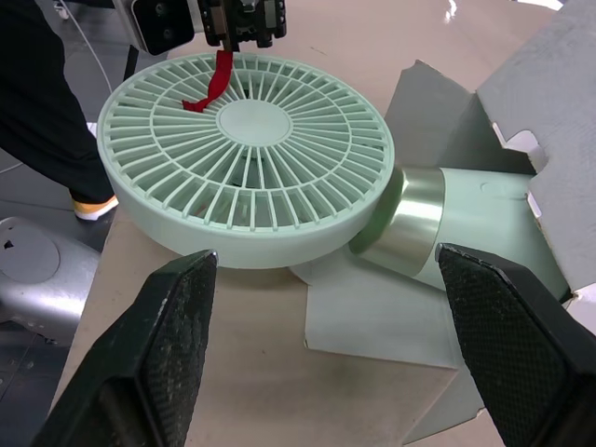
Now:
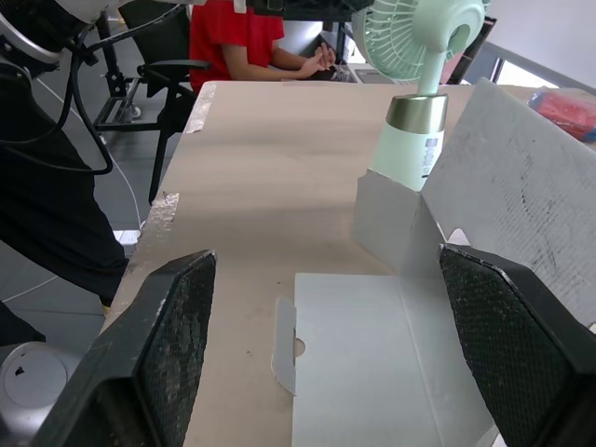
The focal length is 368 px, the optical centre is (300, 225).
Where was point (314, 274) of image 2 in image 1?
hidden
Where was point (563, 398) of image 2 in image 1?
on the gripper
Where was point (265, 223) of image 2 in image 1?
hidden
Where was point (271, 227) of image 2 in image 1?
hidden
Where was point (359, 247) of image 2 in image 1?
hidden
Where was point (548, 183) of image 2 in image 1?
out of view
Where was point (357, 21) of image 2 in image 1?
out of view
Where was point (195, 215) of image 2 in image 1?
hidden
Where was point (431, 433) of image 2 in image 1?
hidden
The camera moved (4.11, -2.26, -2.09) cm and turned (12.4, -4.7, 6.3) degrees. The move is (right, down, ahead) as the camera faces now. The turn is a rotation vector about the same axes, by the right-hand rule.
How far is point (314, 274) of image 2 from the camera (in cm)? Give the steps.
Same point in image 1: hidden, so can't triangulate
Depth by eye ≈ 30.0 cm
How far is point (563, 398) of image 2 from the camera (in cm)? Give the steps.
Same point in image 1: it moves with the camera, so can't triangulate
Depth by eye ≈ 5.9 cm
